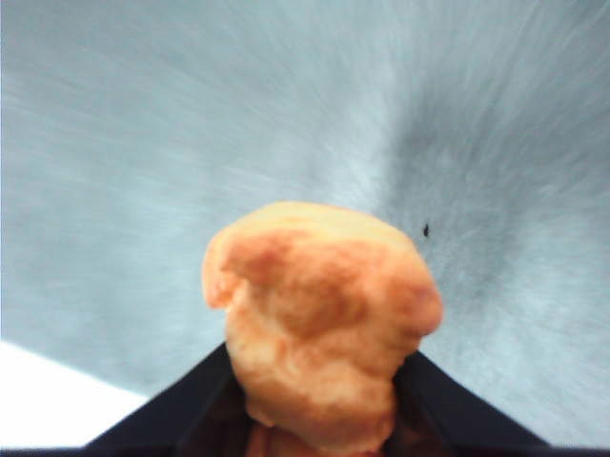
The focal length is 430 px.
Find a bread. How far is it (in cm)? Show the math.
Pixel: (322, 333)
Edge pixels: (232, 362), (434, 285)
Apparent span = √((434 - 232)² + (362 - 285)²) = 216 px
Actual span ≈ 4.2 cm
Depth = focal length · actual span / apparent span = 430 · 4.2 / 216 = 8.4 cm
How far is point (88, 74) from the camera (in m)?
0.22
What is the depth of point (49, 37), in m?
0.22
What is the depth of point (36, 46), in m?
0.23
